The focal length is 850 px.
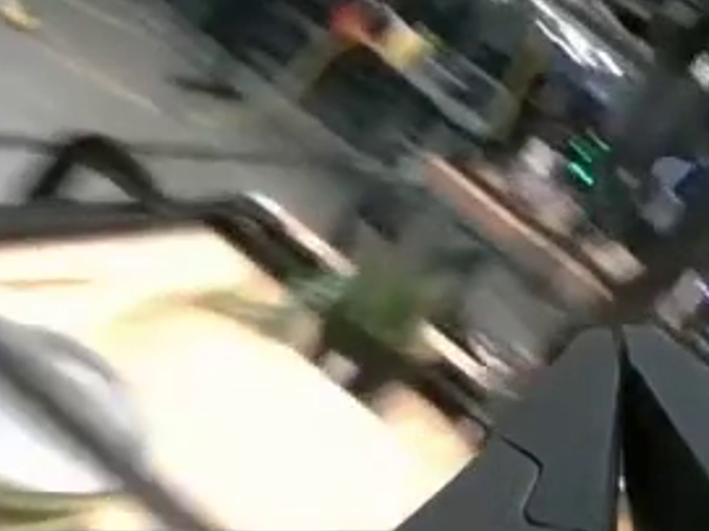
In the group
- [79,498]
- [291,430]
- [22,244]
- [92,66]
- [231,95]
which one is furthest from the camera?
[231,95]

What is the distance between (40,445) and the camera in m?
0.225

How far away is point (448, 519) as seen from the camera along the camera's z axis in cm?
6.1

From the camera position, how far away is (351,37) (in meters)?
4.140

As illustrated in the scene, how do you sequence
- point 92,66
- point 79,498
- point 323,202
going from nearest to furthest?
point 79,498
point 323,202
point 92,66

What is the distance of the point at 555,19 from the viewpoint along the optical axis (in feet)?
12.658

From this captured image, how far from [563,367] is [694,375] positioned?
0.014 m

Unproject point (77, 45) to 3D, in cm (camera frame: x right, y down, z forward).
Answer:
(-118.0, -96.9, 398.2)

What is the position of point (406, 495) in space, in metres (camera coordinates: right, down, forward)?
(0.033, 0.136, 0.513)

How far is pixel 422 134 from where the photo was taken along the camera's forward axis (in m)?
4.088

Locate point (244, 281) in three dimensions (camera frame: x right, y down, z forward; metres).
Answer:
(-0.089, 0.012, 0.766)

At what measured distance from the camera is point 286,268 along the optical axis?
2.711 feet

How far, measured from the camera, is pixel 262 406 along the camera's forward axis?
516 millimetres

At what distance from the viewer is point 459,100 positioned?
157.68 inches

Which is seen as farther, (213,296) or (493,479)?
(213,296)

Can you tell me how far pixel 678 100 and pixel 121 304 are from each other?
396mm

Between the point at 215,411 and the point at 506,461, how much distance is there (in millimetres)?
431

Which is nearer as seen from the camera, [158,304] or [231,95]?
[158,304]

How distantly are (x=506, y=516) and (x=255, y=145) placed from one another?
3.996 metres

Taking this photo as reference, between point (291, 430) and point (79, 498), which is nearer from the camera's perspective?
point (79, 498)

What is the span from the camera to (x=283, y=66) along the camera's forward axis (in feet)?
14.083

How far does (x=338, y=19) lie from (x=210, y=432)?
3.903 metres

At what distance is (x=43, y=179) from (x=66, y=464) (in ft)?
1.812
